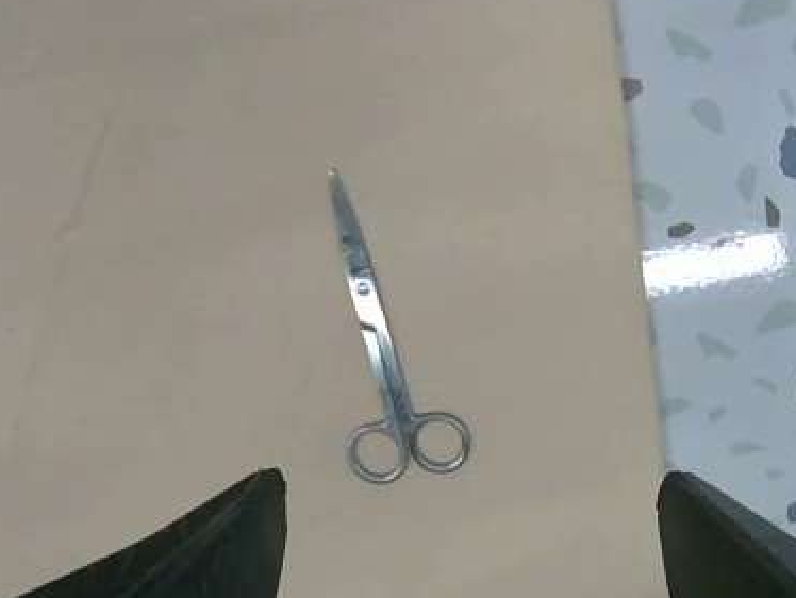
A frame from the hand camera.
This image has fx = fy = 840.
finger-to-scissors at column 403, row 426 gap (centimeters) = 22.1
